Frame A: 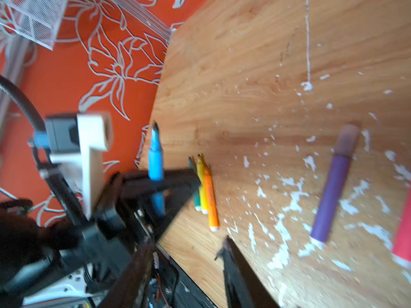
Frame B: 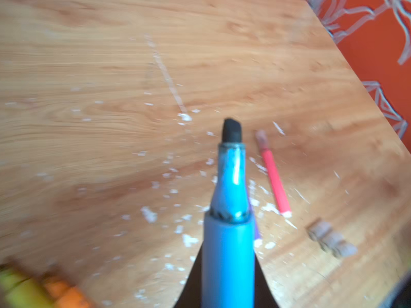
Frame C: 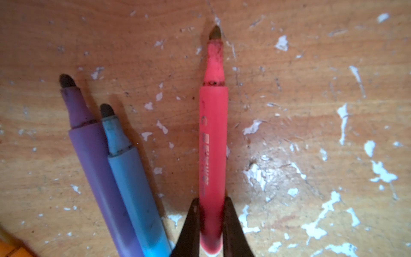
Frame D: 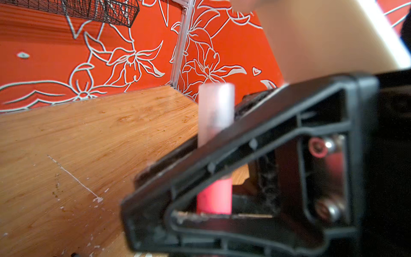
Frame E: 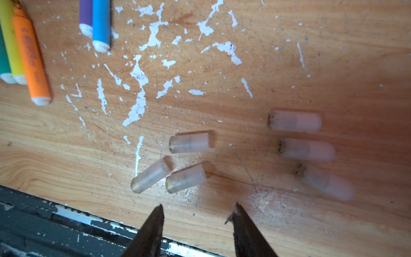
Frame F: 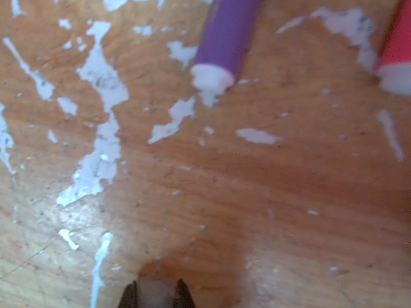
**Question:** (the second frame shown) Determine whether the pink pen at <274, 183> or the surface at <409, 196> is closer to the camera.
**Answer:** the pink pen at <274, 183>

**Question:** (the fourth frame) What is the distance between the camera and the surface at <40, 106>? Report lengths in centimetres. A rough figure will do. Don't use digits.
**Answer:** forty-six centimetres

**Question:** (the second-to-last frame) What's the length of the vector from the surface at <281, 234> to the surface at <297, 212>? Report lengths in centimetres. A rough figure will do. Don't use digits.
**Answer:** two centimetres

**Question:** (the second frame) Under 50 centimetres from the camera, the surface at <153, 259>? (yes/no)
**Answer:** yes

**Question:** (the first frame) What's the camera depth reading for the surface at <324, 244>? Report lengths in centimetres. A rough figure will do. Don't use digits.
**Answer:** twenty-two centimetres

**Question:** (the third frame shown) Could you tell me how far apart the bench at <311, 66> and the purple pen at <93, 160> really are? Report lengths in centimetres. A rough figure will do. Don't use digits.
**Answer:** thirteen centimetres

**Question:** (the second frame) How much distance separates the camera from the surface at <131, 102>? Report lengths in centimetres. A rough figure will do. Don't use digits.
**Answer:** twenty-six centimetres

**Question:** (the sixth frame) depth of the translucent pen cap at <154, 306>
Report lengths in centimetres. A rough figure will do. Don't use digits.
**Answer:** eight centimetres

